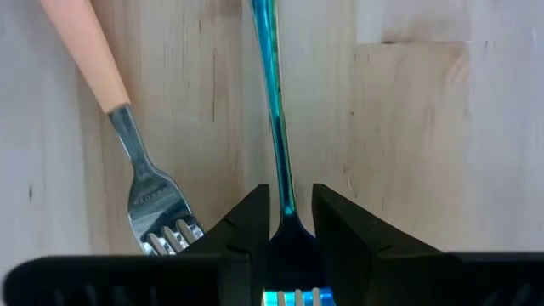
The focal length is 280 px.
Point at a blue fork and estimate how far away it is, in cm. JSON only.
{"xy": [295, 273], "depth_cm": 10.1}
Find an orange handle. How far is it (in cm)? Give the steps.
Position in the image: (70, 13)
Edge pixels: (73, 58), (105, 39)
Size in pixels = sqrt((105 - 73)^2 + (58 - 39)^2) = 37 px
Actual size: about 1.5 cm
Distance = focal length * actual size / size in pixels = 280 * 1.5 / 37 = 11.4 cm
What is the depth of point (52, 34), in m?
0.120
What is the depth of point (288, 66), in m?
0.113
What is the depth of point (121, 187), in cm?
12.0
